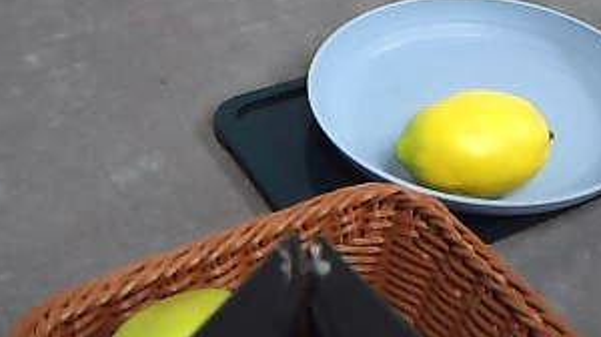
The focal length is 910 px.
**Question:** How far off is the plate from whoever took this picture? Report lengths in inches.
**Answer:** 23.9 inches

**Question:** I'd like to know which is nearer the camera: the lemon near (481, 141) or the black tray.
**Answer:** the lemon

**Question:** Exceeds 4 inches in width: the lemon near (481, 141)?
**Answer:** no

